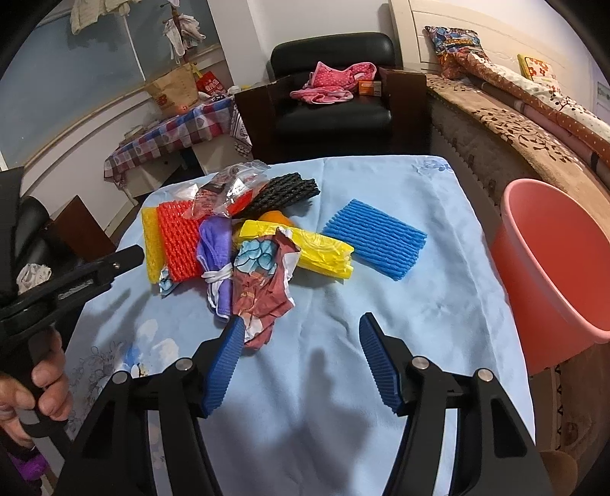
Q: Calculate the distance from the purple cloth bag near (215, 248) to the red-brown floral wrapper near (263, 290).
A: 7.1 cm
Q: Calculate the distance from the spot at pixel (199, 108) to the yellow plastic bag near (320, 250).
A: 129.5 cm
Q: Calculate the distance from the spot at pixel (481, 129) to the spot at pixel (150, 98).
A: 251.7 cm
